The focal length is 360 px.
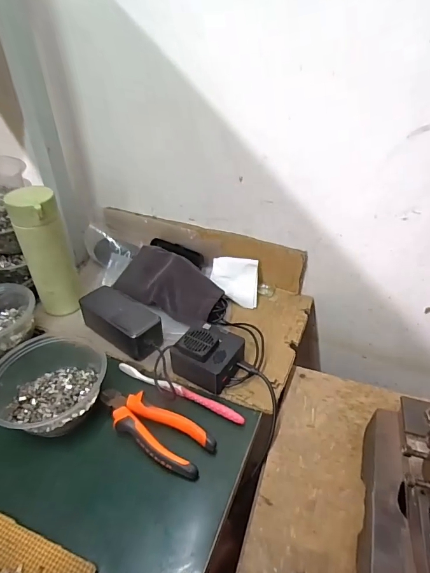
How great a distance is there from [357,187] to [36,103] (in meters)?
0.460

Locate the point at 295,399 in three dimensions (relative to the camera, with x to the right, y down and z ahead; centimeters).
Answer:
(10.8, 15.2, 48.7)

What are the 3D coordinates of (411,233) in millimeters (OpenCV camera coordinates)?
(264, -71, 489)

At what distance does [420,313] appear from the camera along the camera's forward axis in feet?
1.801

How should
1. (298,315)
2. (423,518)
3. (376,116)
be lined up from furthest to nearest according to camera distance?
(298,315), (376,116), (423,518)

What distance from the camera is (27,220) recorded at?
477mm

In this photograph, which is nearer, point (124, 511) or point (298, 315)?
point (124, 511)

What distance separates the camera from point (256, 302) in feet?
1.936

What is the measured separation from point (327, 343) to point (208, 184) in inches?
14.13

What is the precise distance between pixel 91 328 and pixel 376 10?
529mm

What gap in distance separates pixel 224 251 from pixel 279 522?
393 mm

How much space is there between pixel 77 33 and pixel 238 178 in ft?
0.994

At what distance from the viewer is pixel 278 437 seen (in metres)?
0.448

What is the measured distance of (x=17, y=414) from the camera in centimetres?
43.0

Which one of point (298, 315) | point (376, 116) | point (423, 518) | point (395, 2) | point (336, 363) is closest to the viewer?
point (423, 518)

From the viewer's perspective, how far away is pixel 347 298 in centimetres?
59.7

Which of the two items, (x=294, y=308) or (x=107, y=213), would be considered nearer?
(x=294, y=308)

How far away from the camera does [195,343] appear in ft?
1.516

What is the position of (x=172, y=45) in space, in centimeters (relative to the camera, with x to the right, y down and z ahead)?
(-5.6, -31.6, 47.6)

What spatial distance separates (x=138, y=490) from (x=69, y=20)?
606 mm

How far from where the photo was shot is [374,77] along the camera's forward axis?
40.6cm

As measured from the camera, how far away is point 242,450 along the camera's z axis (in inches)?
16.49

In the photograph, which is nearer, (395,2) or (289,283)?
(395,2)
